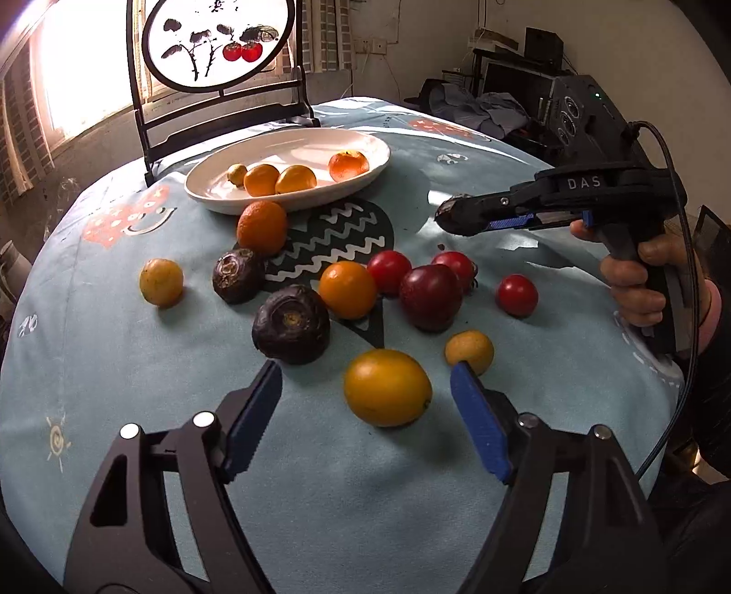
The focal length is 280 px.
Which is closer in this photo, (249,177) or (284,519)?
(284,519)

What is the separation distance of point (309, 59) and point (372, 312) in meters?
1.053

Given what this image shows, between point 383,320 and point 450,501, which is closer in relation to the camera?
point 450,501

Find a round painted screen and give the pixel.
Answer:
(214, 44)

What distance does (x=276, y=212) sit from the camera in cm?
21.0

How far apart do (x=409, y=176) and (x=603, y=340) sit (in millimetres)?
279

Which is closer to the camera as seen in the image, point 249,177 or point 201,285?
point 201,285

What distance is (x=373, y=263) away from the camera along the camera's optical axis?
0.188 m

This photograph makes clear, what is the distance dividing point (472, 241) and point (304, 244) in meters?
0.151

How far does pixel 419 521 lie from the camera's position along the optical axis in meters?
0.096

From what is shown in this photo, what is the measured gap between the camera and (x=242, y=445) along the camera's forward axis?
2.67 inches

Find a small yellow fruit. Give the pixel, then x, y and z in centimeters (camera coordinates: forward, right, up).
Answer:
(469, 352), at (14.3, 5.6, -3.4)

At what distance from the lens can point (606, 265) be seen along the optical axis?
0.161m

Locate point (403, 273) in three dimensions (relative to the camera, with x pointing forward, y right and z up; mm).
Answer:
(184, 25, 11)

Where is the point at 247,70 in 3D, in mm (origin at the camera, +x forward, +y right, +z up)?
(386, -230, 428)

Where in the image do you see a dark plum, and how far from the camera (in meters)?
(431,297), 0.156 meters

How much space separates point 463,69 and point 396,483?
188.0cm

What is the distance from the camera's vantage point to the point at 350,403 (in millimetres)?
122

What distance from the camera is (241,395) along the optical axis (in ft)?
0.273

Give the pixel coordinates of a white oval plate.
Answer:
(365,176)

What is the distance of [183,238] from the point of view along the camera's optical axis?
24.3cm
